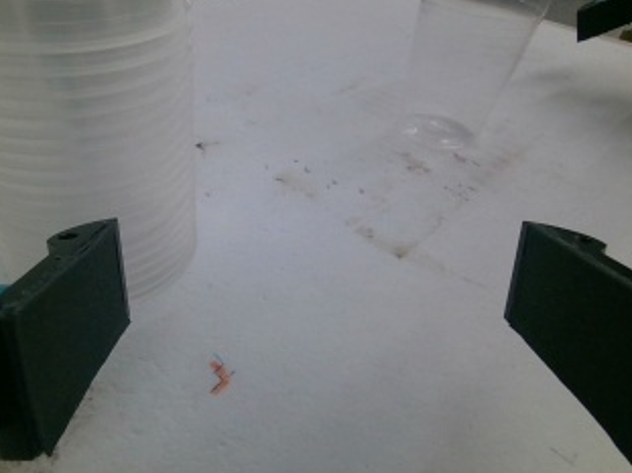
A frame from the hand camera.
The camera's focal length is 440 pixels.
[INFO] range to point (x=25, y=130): 102mm
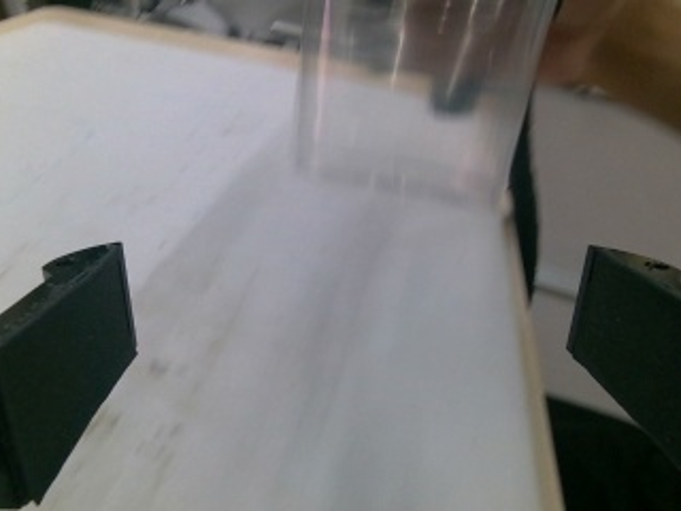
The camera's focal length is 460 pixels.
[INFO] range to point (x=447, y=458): 191mm
